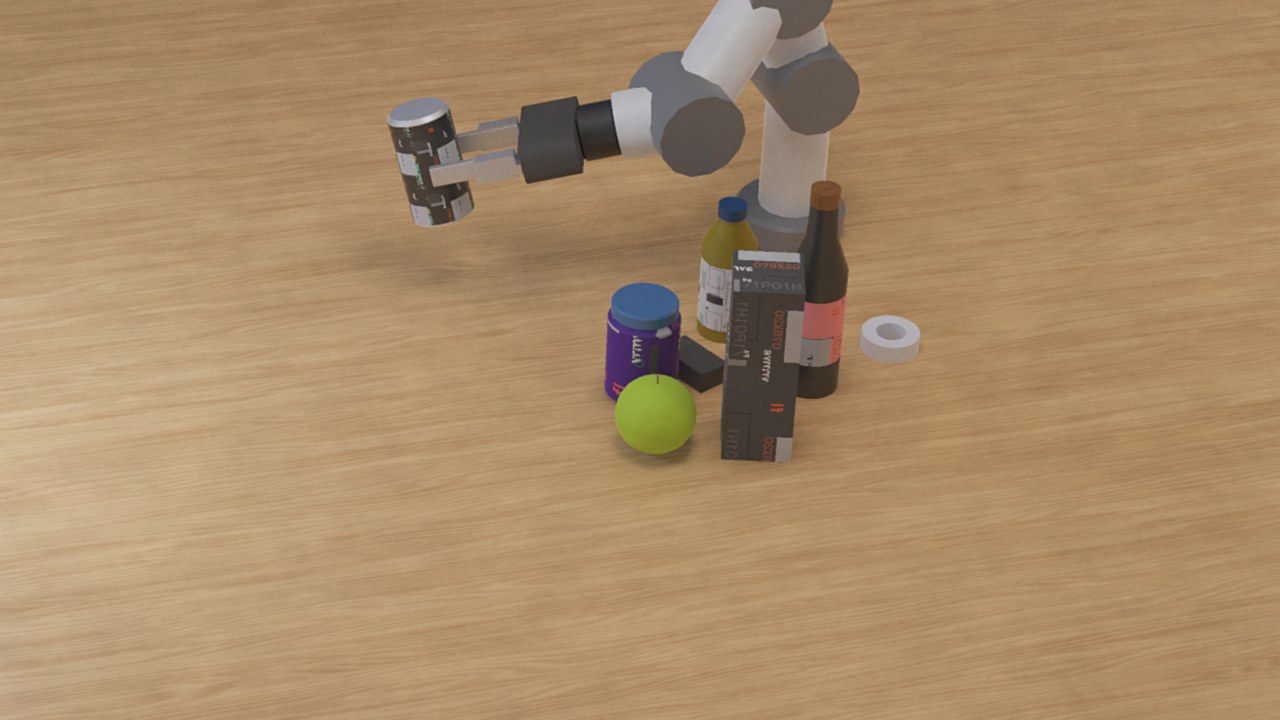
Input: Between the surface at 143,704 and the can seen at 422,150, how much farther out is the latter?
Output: About 0.45 m.
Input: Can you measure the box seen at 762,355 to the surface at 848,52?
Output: It comes to 0.88 m.
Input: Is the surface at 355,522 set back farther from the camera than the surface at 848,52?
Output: No
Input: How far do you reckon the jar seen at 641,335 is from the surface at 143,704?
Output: Somewhere around 0.64 m.
